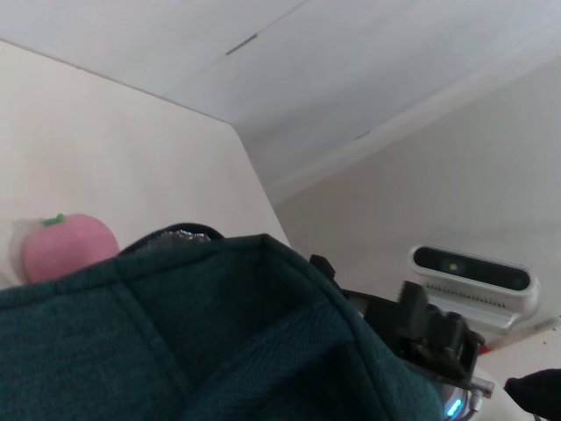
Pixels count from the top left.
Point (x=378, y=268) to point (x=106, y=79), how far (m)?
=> 1.12 metres
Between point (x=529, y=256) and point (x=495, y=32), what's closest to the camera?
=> point (x=495, y=32)
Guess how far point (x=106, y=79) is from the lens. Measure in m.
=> 0.57 metres
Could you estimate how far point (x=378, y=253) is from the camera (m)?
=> 1.53 metres
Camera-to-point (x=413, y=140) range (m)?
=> 1.47 metres
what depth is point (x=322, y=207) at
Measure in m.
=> 1.55 metres
